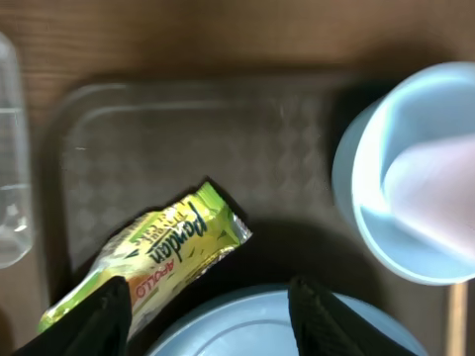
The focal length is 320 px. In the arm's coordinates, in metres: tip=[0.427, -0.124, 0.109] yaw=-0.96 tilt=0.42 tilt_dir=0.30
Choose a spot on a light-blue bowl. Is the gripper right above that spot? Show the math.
Light-blue bowl: pixel (458, 99)
Spot straight below the gripper: (182, 224)
Gap right in the picture ~ 0.162 m
Gap up in the picture ~ 0.076 m
Picture right, in the arm's axes = (cos(yaw), sin(yaw)) = (cos(-0.96), sin(-0.96)) = (0.574, -0.819)
Picture up, in the arm's axes = (-sin(yaw), cos(yaw)) = (0.819, 0.574)
Move = gap right * picture right + gap up * picture up = 0.162 * (0.574, -0.819) + 0.076 * (0.819, 0.574) = (0.155, -0.089) m
Target = tip + move = (0.427, -0.124) + (0.155, -0.089) = (0.582, -0.213) m
Length of the move = sqrt(0.155**2 + (-0.089)**2) = 0.179 m
Lined up (within 0.02 m)? 0.179 >= 0.02, so no
